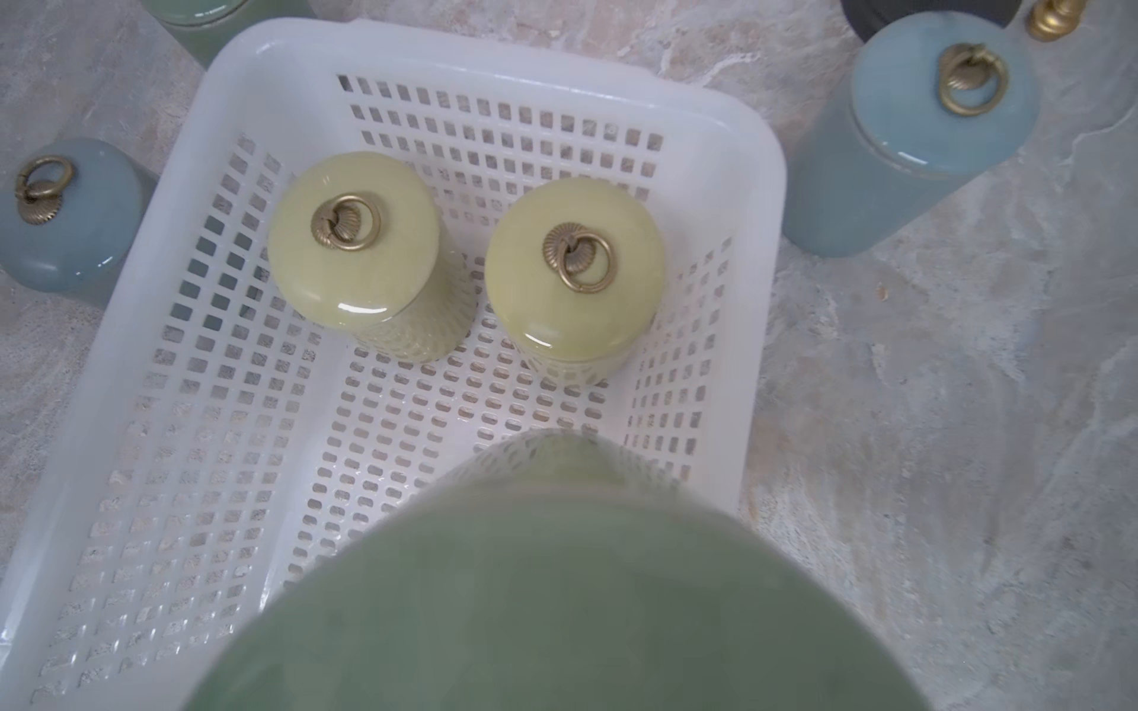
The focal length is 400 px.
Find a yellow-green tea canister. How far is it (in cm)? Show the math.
Location: (365, 258)
Opposite edges: (293, 305), (444, 226)
Apparent size = sqrt((444 - 293)**2 + (305 - 226)**2) = 170 px
Real size ~ 7.6 cm
Depth = focal length * real size / apparent size = 400 * 7.6 / 170 = 17.9 cm
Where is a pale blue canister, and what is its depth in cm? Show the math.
Location: (930, 114)
Opposite edges: (854, 66), (941, 198)
Apparent size = sqrt((941 - 854)**2 + (198 - 66)**2) = 158 px
Real size ~ 7.3 cm
Depth = focal length * real size / apparent size = 400 * 7.3 / 158 = 18.5 cm
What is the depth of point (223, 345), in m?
0.208
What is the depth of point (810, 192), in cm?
23.2
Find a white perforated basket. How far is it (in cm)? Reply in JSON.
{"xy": [246, 438], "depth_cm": 23.1}
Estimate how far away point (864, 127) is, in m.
0.186
